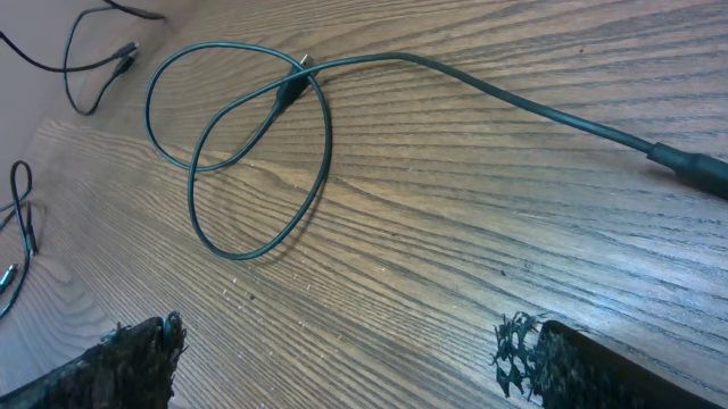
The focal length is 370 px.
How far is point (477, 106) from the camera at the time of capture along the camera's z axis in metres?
0.193

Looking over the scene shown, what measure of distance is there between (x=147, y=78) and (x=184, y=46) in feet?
0.247

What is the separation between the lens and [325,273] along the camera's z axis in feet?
0.679

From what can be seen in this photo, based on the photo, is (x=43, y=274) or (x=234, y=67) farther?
(x=43, y=274)

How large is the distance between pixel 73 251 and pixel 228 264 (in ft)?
0.886

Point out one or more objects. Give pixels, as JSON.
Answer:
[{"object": "thin black cable", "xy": [294, 84]}]

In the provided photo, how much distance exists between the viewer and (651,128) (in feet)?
0.479

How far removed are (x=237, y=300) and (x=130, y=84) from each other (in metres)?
0.418

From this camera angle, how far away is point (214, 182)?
0.301 metres

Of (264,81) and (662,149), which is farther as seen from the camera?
(264,81)

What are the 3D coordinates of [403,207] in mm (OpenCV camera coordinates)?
(22, 2, 195)

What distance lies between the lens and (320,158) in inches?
9.57

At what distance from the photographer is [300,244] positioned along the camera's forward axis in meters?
0.225

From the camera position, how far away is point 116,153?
1.429 ft

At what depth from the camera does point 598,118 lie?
0.158m

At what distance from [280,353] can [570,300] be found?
0.148 m

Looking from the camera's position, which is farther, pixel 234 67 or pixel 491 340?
pixel 234 67

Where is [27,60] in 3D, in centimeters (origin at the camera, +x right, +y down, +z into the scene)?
(-60.9, -26.0, 66.9)
